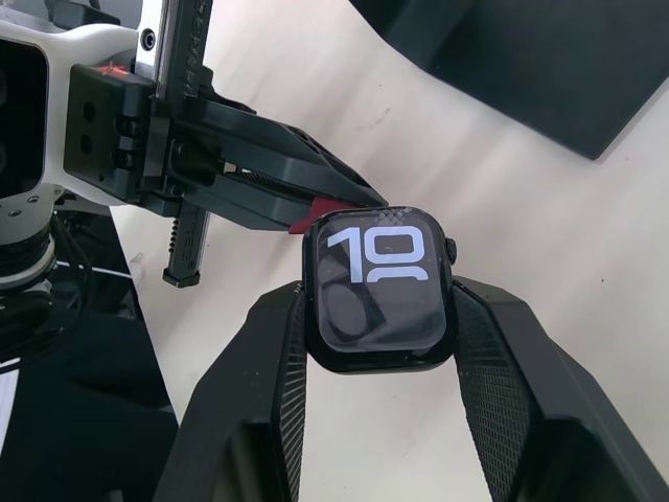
### Planning a pinch grasp on the watch at pixel (378, 289): how wide is it? In mm, please.
Close to 33 mm.

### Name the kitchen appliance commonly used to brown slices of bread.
A toaster

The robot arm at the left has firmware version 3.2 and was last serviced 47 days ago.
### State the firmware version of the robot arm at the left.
Version 3.2

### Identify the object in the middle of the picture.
It is a smartwatch with a dark, rounded square case.

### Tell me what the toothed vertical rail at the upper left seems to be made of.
It seems to be made of metal, with a dark finish on part of it.

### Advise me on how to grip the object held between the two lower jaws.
Hold it gently by its sides, without pressing on or scratching the glass face.

